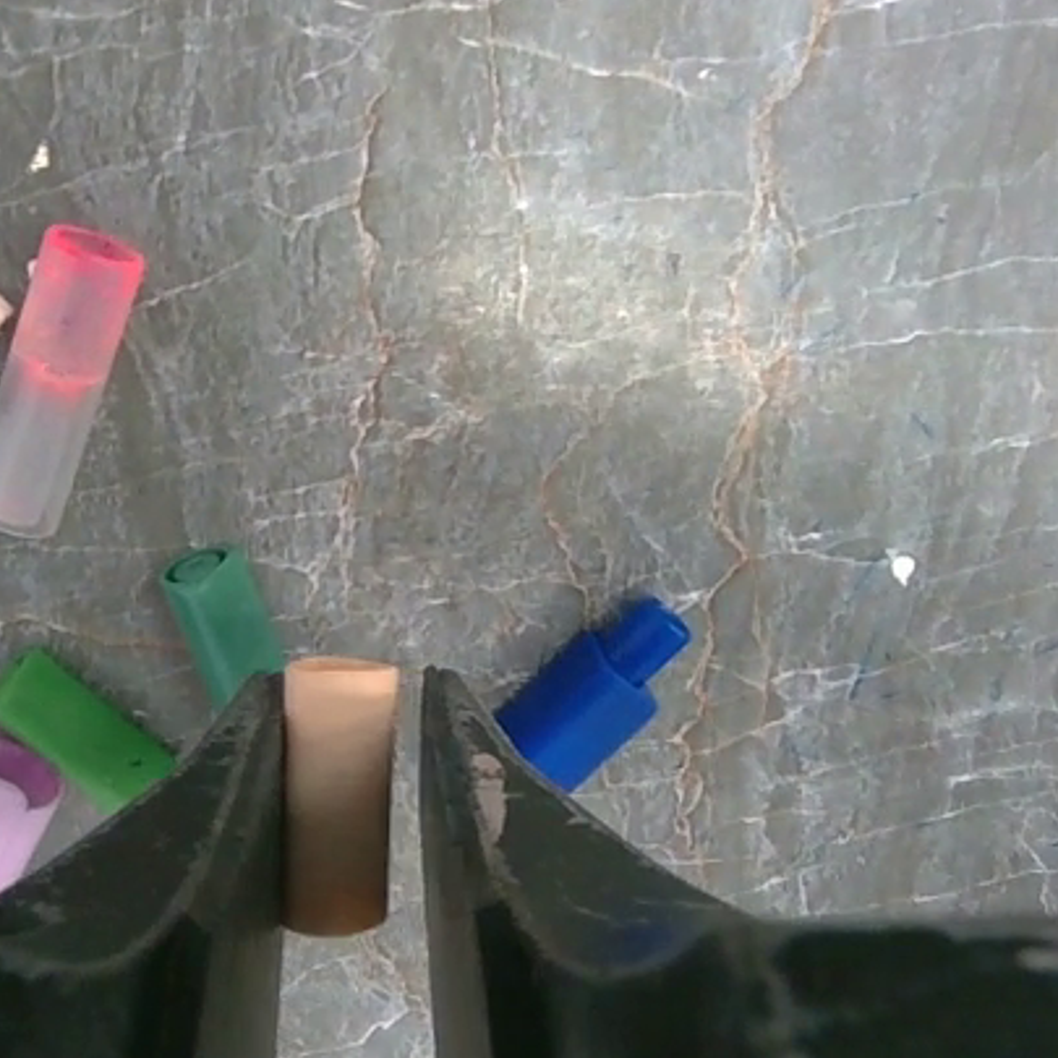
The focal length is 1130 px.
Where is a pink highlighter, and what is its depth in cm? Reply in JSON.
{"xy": [87, 272], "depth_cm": 13.4}
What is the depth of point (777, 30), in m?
0.137
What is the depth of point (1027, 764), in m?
0.191
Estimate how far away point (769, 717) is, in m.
0.182
